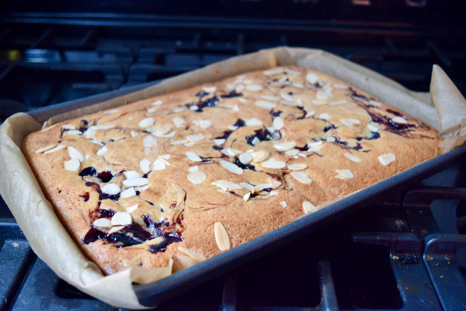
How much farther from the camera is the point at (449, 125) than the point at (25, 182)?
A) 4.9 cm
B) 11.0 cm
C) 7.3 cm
C)

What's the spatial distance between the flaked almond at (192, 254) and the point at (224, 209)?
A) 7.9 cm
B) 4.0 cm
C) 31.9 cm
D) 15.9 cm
B)

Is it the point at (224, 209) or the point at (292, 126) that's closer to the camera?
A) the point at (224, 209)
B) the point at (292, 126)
A)

